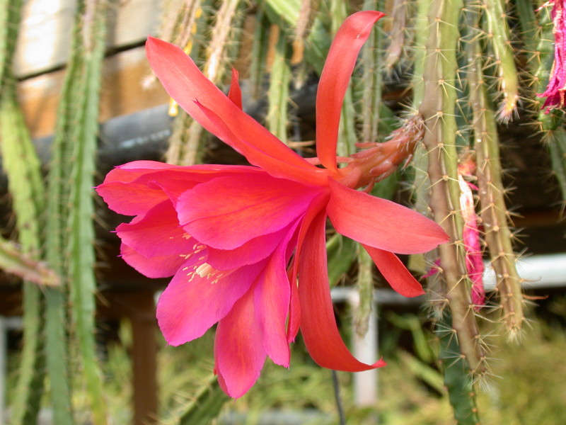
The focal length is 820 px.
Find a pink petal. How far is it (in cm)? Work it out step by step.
Location: (215, 100)
Edge pixels: (146, 47), (311, 168)
Size in the image = √((311 − 146)² + (168 − 47)²) = 205 px
Actual size ≈ 4.9 cm
Depth = focal length × actual size / size in the image = 820 × 4.9 / 205 = 19.6 cm
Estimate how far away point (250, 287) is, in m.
0.203
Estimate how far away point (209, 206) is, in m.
0.183
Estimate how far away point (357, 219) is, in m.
0.184
